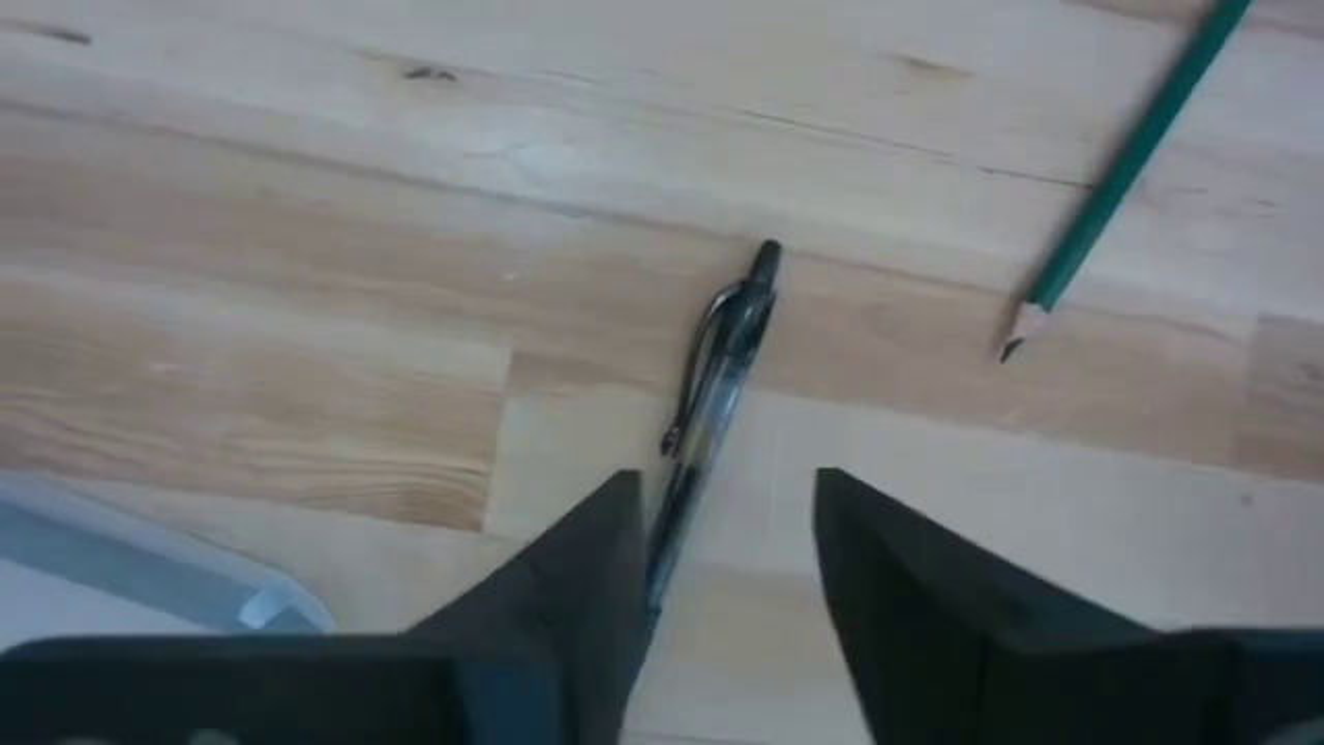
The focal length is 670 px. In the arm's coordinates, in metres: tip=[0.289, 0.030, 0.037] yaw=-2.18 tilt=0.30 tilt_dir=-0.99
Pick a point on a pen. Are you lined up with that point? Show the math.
Pen: at (712, 383)
Going straight down, the gripper lands at: (681, 435)
Offset right in the image ≈ 0.007 m
Offset up in the image ≈ 0.012 m
Image right, in the arm's axes = (cos(yaw), sin(yaw)) = (cos(-2.18), sin(-2.18)) = (-0.572, -0.820)
Image up, in the arm's axes = (-sin(yaw), cos(yaw)) = (0.820, -0.572)
Move = offset right * image right + offset up * image up = 0.007 * (-0.572, -0.820) + 0.012 * (0.820, -0.572) = (0.006, -0.013) m
New position = tip + move = (0.289, 0.030) + (0.006, -0.013) = (0.295, 0.017) m
Distance to move = sqrt(0.006^2 + (-0.013)^2) = 0.014 m
Lined up (within 0.02 m)? 0.014 < 0.02, so yes
